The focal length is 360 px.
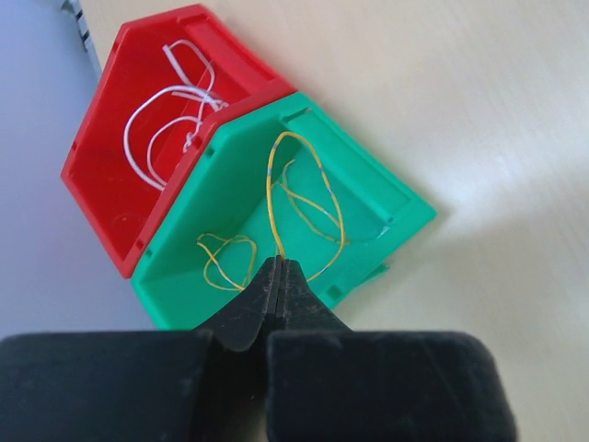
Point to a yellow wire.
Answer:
[304, 193]

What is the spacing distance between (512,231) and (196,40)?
24.5cm

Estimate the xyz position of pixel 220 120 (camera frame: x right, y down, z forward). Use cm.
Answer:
(-4.7, -6.5, 21.9)

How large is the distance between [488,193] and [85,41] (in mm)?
484

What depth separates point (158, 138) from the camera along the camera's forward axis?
32.5 cm

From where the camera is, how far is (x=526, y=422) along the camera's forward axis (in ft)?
0.681

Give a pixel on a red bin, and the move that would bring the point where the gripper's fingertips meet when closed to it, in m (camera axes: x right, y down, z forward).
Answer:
(101, 184), offset (-0.158, -0.051, 0.150)

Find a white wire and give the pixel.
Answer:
(175, 120)

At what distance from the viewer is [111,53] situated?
0.265 meters

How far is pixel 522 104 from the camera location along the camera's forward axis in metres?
0.198

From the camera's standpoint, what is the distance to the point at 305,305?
3.70 inches

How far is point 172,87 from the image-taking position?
0.291 m

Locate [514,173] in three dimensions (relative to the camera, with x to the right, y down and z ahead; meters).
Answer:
(0.123, -0.030, 0.202)

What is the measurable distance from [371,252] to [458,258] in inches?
2.61

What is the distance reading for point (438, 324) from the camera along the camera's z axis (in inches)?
9.00

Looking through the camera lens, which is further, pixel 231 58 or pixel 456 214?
pixel 231 58

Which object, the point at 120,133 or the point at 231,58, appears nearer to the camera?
the point at 231,58

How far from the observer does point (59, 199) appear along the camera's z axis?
357 millimetres

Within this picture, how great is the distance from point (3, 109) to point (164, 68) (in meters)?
0.192

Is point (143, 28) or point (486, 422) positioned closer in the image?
point (486, 422)
